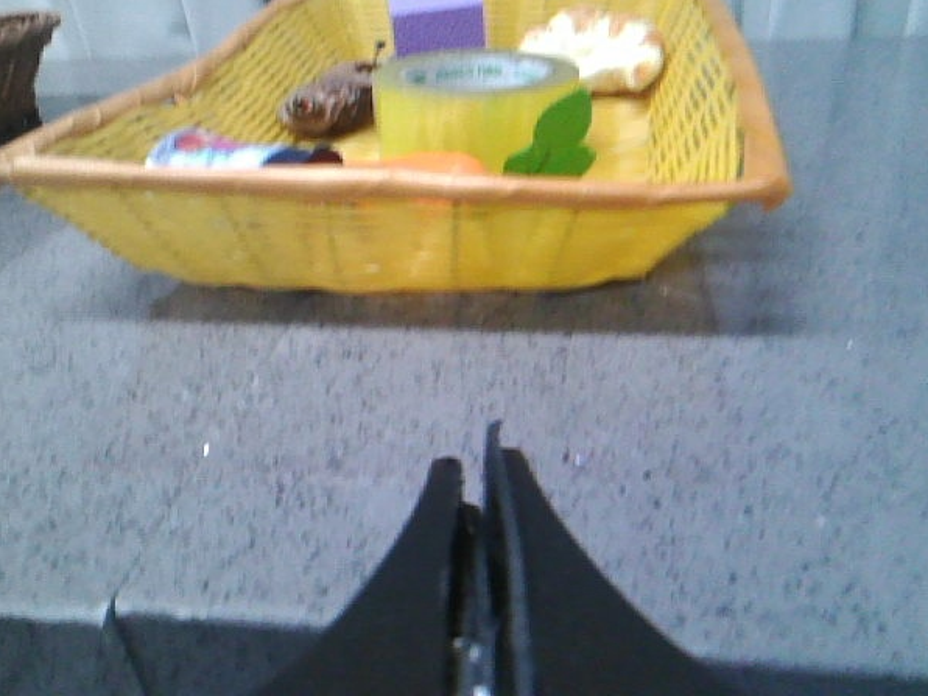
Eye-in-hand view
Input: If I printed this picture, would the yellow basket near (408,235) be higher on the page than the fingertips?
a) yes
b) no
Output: a)
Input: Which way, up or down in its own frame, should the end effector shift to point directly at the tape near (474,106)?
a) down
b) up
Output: b)
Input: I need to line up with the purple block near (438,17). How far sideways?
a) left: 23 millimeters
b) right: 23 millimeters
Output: a)
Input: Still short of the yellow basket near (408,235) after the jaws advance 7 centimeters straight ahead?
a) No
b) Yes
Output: b)
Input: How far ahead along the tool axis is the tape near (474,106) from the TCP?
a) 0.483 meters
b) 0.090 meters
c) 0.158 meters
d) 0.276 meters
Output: d)
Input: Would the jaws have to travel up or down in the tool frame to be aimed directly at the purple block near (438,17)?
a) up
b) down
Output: a)
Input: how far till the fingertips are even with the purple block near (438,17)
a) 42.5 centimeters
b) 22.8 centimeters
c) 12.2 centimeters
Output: a)
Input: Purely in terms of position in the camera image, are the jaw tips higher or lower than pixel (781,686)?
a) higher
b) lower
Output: a)
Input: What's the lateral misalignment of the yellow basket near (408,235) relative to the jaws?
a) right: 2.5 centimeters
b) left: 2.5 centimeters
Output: b)
